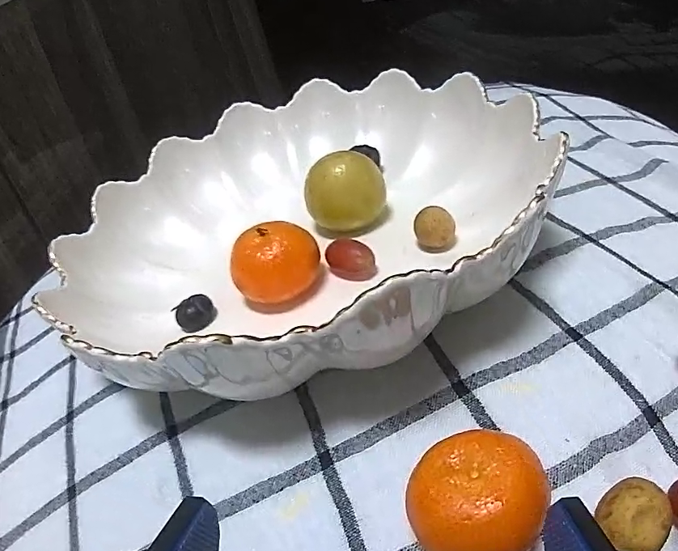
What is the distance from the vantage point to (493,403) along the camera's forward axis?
0.185m

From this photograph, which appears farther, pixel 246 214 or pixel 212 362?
pixel 246 214

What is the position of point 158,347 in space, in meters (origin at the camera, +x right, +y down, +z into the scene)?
(-0.092, 0.034, 0.241)

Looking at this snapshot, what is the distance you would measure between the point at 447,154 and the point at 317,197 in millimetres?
97

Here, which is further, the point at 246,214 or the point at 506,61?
the point at 506,61

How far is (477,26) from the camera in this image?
513 millimetres

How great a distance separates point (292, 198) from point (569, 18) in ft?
1.216

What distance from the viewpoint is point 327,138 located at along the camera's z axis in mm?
365

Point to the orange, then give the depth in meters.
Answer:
(478, 500), 0.122 meters

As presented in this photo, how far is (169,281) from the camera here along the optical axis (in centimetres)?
30.2

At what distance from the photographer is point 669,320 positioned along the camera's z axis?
19.0cm

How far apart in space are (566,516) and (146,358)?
0.139m

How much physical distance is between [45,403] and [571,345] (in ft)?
0.942

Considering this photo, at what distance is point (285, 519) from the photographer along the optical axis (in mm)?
167

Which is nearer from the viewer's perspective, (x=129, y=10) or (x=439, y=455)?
(x=439, y=455)

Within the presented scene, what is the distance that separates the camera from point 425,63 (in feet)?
1.908

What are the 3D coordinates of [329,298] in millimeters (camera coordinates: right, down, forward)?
(-5, 11, 252)

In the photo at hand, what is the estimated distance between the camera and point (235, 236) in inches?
13.20
